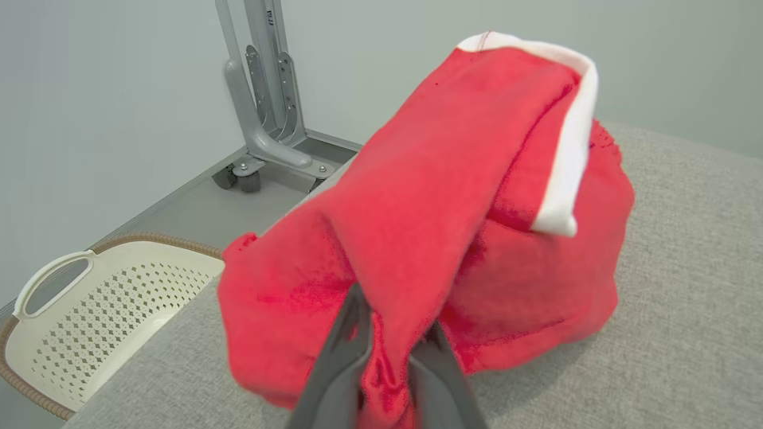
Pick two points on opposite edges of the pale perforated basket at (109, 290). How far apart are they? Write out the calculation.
Actual span ≈ 26.9 cm
Edge pixels: (12, 384), (166, 236)
Apparent span = √((166 − 12)² + (384 − 236)²) = 214 px
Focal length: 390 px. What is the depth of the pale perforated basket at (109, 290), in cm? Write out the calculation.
Distance = focal length × actual span / apparent span = 390 × 26.9 / 214 = 49.0 cm
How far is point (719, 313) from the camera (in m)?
0.171
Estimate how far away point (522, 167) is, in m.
0.101
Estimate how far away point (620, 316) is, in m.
0.175
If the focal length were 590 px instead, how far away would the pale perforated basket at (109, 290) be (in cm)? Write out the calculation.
Distance = focal length × actual span / apparent span = 590 × 26.9 / 214 = 74.2 cm
